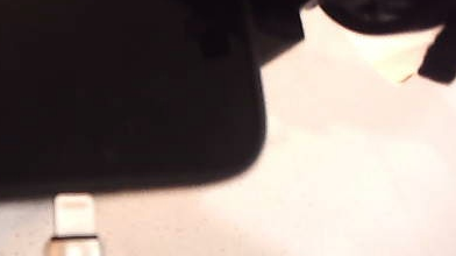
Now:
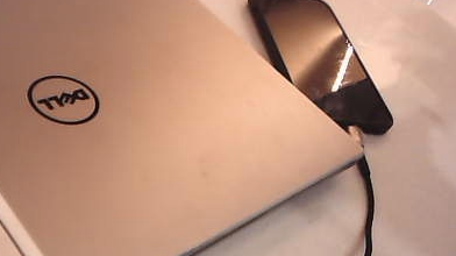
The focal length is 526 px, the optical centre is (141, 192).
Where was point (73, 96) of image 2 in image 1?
out of view
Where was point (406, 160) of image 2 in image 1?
hidden
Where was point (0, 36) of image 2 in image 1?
out of view
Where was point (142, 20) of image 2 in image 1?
out of view
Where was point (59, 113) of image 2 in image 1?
out of view
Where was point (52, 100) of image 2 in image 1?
out of view
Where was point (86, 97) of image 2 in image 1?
out of view
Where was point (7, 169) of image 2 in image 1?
out of view
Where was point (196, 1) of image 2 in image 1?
out of view
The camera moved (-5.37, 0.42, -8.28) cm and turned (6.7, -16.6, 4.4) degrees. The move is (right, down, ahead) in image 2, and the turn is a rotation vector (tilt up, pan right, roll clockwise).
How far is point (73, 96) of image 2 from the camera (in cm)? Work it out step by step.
Same point in image 1: out of view, so can't triangulate
Estimated depth ~ 30.1 cm
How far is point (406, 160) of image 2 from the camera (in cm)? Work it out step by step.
Same point in image 1: hidden, so can't triangulate
Estimated depth ~ 38.8 cm
